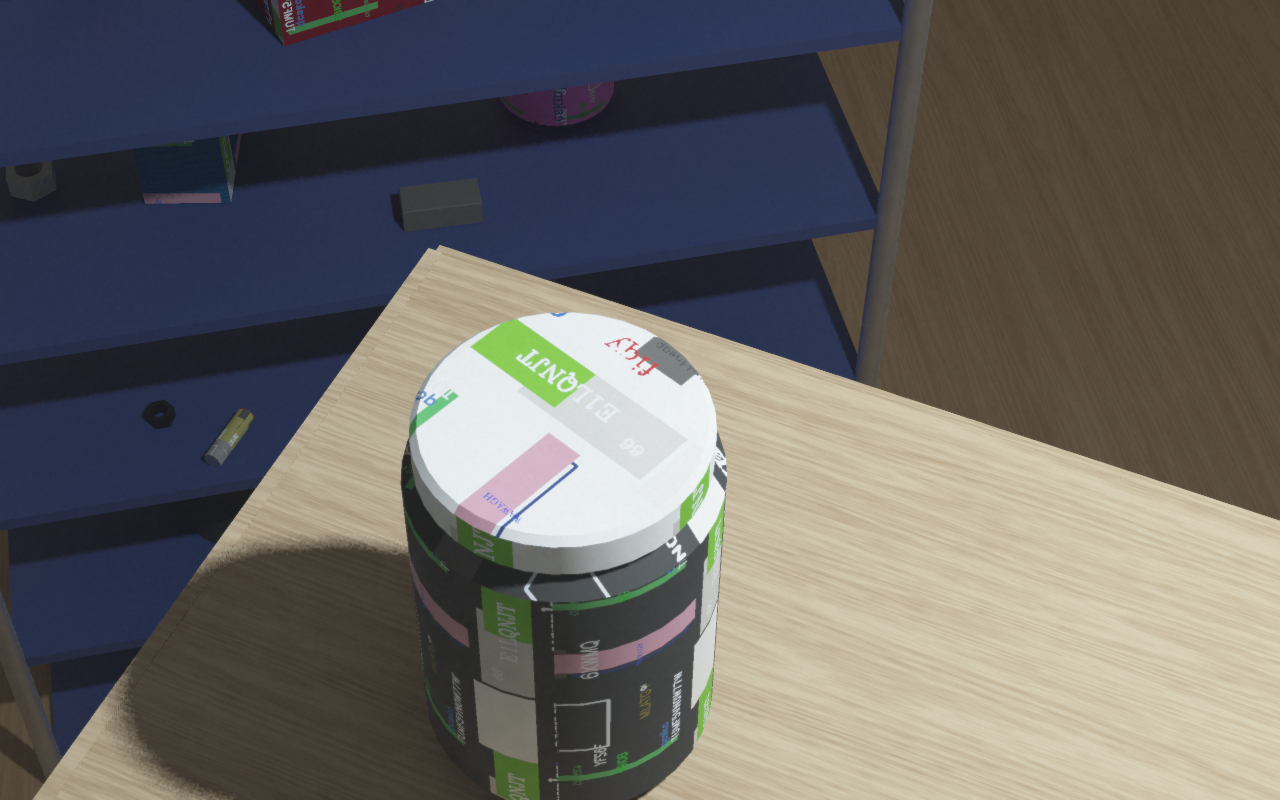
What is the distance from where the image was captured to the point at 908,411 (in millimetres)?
706

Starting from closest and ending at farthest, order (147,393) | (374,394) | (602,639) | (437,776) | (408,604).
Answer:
(602,639), (437,776), (408,604), (374,394), (147,393)

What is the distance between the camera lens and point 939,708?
0.630 m

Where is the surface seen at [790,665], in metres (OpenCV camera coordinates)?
(0.045, 0.080, 0.639)

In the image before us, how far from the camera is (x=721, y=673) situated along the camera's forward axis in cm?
63.7

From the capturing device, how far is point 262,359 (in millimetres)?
1647

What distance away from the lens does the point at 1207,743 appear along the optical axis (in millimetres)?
623

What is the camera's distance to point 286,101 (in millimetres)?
1326

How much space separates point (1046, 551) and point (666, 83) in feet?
3.233

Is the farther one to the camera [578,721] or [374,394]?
[374,394]

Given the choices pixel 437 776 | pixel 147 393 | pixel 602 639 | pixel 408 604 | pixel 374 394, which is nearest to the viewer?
pixel 602 639

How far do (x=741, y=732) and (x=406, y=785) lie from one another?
9.9 cm

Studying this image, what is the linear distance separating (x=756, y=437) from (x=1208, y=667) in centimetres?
16.1

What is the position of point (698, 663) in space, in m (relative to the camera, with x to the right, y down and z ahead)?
(0.016, 0.072, 0.580)

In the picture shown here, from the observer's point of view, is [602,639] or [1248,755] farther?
[1248,755]

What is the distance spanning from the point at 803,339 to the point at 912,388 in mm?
467

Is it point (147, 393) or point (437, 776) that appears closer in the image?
point (437, 776)

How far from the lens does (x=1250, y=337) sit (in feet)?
7.093

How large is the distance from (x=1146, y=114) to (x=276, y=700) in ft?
6.321

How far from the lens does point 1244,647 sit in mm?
645

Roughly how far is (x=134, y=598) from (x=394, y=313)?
1.046 m

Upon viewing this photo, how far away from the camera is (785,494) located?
2.238 feet

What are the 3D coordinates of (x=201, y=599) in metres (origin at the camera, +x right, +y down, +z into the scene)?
(-0.135, 0.061, 0.652)
